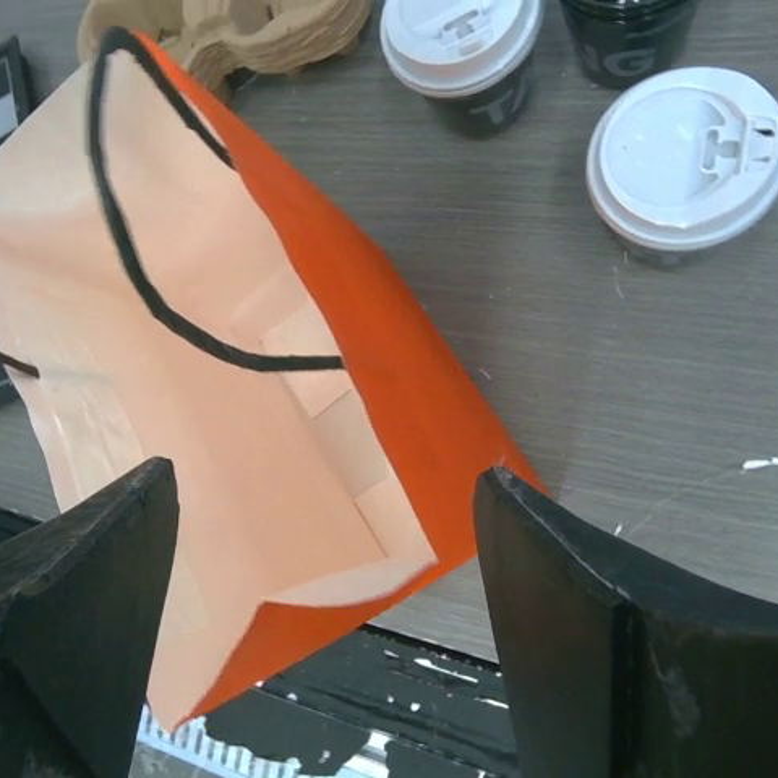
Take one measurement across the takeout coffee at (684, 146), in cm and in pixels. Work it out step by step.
Actual span ≈ 8.9 cm
Edges: (659, 73), (719, 244)
Span in the image = sqrt((719 - 659)^2 + (244 - 73)^2) = 181 px
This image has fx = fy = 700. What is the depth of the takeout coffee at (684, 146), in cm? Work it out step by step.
Distance = focal length * actual span / span in the image = 700 * 8.9 / 181 = 34.4 cm
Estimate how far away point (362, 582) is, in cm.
19.8
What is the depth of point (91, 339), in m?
0.293
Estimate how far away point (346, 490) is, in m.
0.476
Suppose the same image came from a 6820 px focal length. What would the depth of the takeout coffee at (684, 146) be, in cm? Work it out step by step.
Distance = focal length * actual span / span in the image = 6820 * 8.9 / 181 = 335.3 cm
